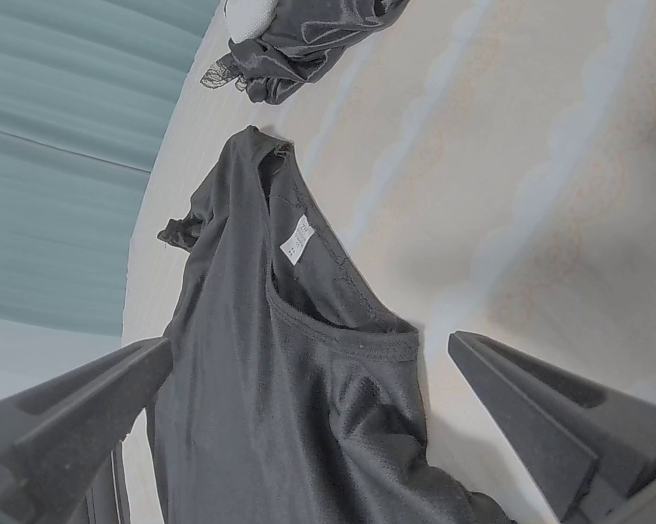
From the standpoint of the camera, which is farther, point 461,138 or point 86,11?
point 86,11

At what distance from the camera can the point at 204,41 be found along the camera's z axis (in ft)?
2.682

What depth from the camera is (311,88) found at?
0.230 meters

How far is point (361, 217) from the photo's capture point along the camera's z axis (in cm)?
17.6

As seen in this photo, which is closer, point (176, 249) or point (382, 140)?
point (382, 140)

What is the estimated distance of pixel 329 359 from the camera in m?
0.177

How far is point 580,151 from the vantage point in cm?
8.8

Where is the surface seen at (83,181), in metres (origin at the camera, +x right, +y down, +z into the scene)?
(-1.358, -0.385, 1.326)

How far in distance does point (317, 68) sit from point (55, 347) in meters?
2.856

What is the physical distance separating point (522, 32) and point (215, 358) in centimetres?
35.0

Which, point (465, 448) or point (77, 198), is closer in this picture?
point (465, 448)

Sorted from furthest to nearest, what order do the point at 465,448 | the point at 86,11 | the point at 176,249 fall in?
the point at 86,11 > the point at 176,249 > the point at 465,448

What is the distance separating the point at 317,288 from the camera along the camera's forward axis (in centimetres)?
19.4

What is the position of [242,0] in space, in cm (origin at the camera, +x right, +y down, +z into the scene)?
(-8.2, -25.5, 22.0)

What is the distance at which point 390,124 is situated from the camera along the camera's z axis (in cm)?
16.3

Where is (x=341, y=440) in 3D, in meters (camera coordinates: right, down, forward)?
(0.007, 0.083, 0.136)

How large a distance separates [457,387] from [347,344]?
5.8 cm

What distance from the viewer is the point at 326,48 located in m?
0.195

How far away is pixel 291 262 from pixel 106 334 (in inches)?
110.90

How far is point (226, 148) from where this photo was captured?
1.022ft

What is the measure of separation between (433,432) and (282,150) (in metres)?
0.220

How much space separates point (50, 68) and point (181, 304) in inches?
58.26

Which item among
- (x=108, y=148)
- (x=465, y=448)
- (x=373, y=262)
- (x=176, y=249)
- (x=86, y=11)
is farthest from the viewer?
(x=108, y=148)
